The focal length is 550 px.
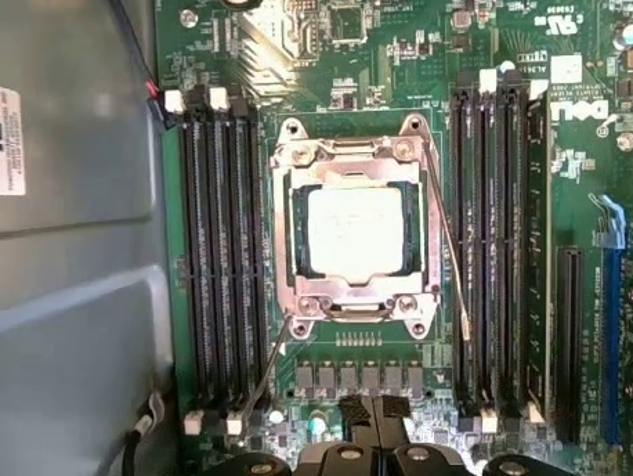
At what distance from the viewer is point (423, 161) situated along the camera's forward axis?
0.811ft

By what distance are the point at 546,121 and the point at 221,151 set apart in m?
0.142

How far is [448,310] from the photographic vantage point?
25.3 cm

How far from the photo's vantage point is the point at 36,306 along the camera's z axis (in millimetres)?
170

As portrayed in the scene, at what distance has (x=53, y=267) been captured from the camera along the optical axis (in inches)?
7.04

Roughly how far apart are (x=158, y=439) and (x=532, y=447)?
0.586ft

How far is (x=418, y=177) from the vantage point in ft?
0.806

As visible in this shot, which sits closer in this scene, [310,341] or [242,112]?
[242,112]

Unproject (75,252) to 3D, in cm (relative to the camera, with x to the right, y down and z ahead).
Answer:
(-8.5, 0.5, 19.2)

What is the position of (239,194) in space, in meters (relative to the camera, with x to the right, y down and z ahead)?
(-0.036, -0.021, 0.260)

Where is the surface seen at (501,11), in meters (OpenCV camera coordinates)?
(0.082, -0.101, 0.241)

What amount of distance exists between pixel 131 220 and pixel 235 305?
6.3 centimetres

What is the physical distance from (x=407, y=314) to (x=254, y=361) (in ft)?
0.251

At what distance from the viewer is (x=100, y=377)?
209mm

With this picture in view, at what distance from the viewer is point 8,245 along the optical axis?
157 millimetres

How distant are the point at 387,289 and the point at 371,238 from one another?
0.025 meters

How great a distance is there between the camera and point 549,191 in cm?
21.3

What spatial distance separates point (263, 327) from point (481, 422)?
0.109 m

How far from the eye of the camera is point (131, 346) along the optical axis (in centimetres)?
23.7

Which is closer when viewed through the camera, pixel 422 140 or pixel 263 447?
pixel 422 140
